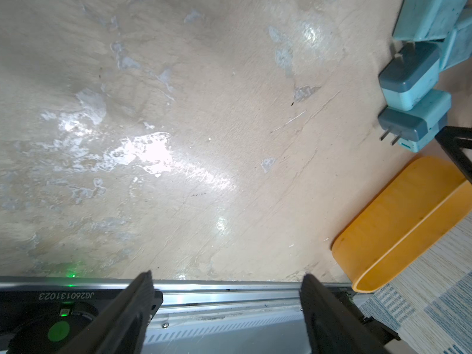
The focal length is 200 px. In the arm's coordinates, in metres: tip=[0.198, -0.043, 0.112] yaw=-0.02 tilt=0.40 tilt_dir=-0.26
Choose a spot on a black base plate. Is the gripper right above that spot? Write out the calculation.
Black base plate: at (1, 298)
Spot straight below the gripper: (188, 173)
Offset right in the image ≈ -0.166 m
Offset up in the image ≈ -0.076 m
Image right, in the arm's axes = (cos(yaw), sin(yaw)) = (cos(-0.02), sin(-0.02)) = (1.000, -0.020)
Image up, in the arm's axes = (-sin(yaw), cos(yaw)) = (0.020, 1.000)
Move = offset right × image right + offset up × image up = -0.166 × (1.000, -0.020) + (-0.076) × (0.020, 1.000) = (-0.168, -0.073) m
Target = tip + move = (0.198, -0.043) + (-0.168, -0.073) = (0.030, -0.116) m
Distance to move = √((-0.168)² + (-0.073)²) = 0.183 m
Lined up (within 0.02 m)? 0.183 ≥ 0.02, so no
